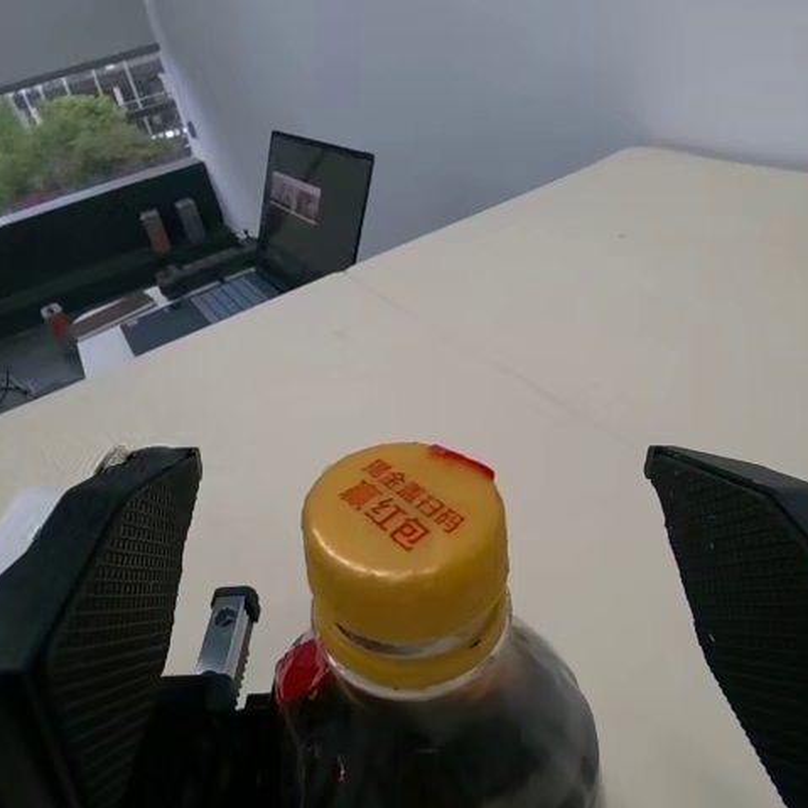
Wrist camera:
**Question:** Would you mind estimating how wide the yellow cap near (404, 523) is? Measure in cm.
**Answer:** About 2.7 cm

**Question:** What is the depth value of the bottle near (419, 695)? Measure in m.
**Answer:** About 0.094 m

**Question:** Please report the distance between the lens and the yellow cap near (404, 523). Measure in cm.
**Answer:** About 8.7 cm

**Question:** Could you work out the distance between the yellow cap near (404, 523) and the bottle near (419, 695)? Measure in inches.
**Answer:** About 1.1 in

